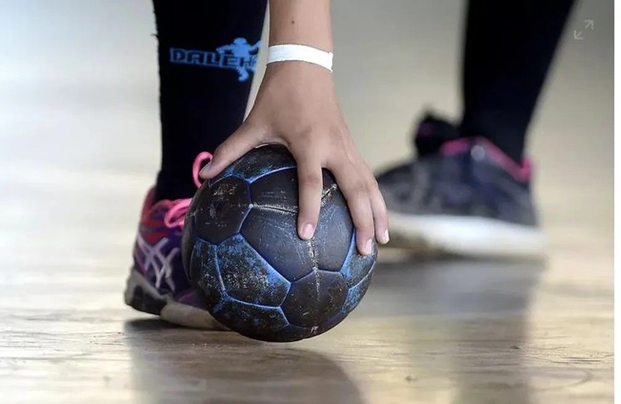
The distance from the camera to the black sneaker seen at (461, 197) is 1.93 meters.
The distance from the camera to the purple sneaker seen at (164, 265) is 1.41 meters.
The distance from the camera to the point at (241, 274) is 1.23 meters.
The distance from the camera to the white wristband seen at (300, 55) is 1.27 meters.
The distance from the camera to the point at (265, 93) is 1.28 meters.
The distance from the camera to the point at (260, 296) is 1.23 meters.
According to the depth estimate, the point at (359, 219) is 1.24 meters from the camera.
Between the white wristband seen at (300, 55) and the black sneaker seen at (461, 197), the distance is 0.70 meters.
